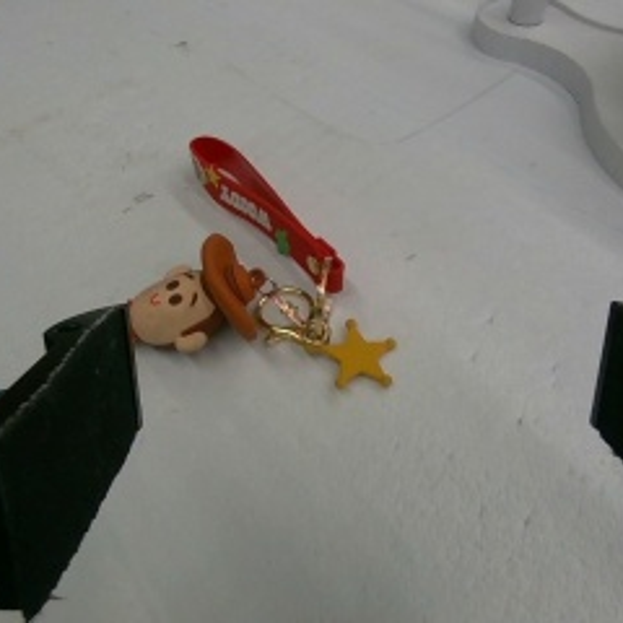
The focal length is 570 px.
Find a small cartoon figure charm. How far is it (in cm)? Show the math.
Position in the image: (198, 299)
Edge pixels: (158, 346), (255, 267)
Size in pixels = sqrt((255 - 158)**2 + (346 - 267)**2) = 125 px
Physical size ~ 4.4 cm
Depth = focal length * physical size / size in pixels = 570 * 4.4 / 125 = 20.1 cm
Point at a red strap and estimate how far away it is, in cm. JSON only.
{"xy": [234, 185], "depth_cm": 24.0}
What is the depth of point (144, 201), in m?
0.261
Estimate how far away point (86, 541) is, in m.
0.167
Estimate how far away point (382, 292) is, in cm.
22.2
